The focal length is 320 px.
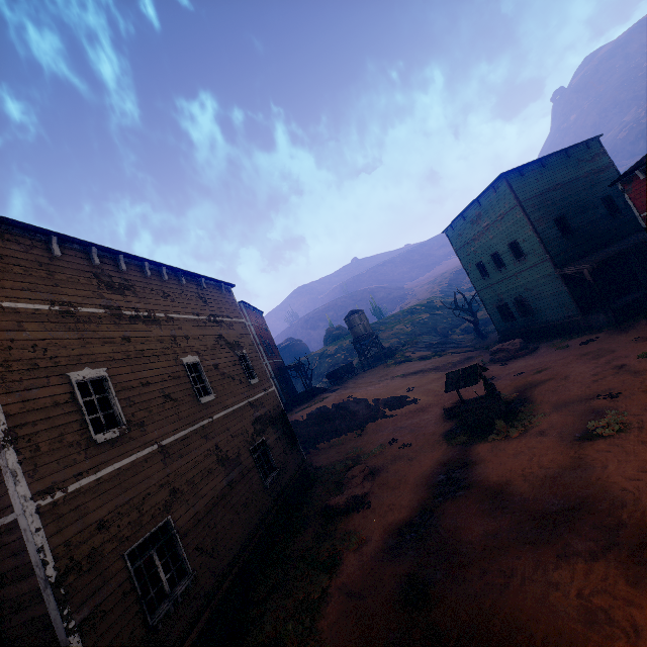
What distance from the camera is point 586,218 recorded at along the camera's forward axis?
21.0 m

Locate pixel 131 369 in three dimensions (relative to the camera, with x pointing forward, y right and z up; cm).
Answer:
(900, -533, -128)

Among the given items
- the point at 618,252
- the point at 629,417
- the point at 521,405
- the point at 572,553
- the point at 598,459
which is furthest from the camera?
the point at 618,252

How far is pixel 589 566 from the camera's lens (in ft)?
18.4

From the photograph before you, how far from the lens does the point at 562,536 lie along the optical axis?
6461mm

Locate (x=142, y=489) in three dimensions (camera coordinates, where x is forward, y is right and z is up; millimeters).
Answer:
(7645, -4288, -3930)

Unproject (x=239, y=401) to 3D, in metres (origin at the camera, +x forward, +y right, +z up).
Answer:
(13.39, -3.49, -3.24)

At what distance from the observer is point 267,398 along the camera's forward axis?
15898 millimetres

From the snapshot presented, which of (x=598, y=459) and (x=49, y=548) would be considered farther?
(x=598, y=459)

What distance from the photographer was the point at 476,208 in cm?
2417

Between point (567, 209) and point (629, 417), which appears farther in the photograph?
point (567, 209)

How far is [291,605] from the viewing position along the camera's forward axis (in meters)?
8.14

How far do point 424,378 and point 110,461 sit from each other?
21.3 metres

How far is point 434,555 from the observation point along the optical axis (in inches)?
298

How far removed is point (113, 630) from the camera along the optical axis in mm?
5895

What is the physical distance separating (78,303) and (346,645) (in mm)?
9830

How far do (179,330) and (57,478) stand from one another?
629 centimetres

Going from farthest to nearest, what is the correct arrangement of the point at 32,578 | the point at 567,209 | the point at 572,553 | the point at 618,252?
the point at 567,209 > the point at 618,252 > the point at 572,553 > the point at 32,578

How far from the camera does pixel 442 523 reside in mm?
8570

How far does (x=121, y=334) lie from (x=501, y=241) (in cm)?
2404

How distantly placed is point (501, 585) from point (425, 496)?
4.15 metres

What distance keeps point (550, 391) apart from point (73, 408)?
16.2m

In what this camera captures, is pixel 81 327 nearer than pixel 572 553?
No
